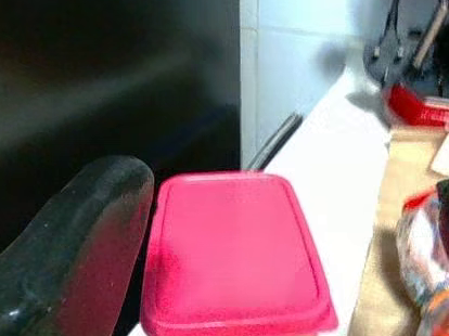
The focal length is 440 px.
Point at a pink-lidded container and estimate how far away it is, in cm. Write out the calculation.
Position in the image: (236, 305)
Endpoints: (143, 292), (327, 290)
Size in pixels = sqrt((327 - 143)**2 + (292 - 290)**2) = 184 px
Physical size ~ 5.9 cm
Distance = focal length * physical size / size in pixels = 440 * 5.9 / 184 = 14.1 cm
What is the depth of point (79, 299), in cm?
6.3
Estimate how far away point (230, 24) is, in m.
0.532
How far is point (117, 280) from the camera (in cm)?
8.0
